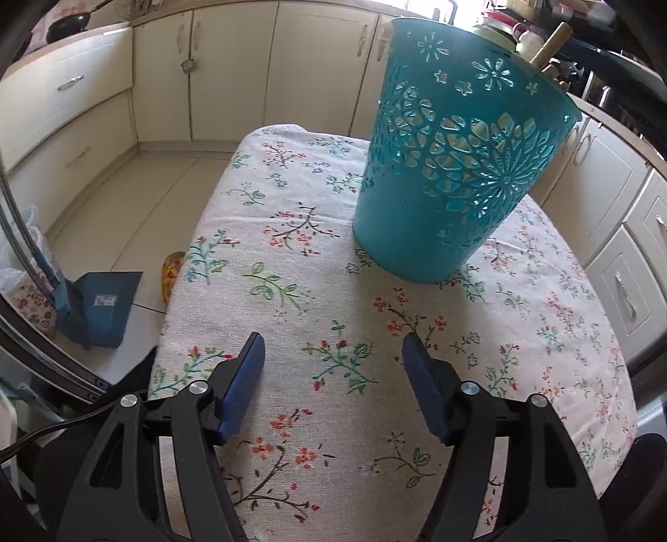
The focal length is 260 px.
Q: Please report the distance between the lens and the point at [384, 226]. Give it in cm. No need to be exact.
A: 16 cm
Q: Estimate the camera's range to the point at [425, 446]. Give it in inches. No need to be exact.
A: 4 in
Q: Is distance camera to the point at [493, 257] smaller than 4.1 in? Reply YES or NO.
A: NO
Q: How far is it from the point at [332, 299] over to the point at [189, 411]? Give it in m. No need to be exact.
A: 0.11 m
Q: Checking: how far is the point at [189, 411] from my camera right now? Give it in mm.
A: 60 mm
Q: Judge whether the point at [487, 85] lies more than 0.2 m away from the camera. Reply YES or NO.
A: NO
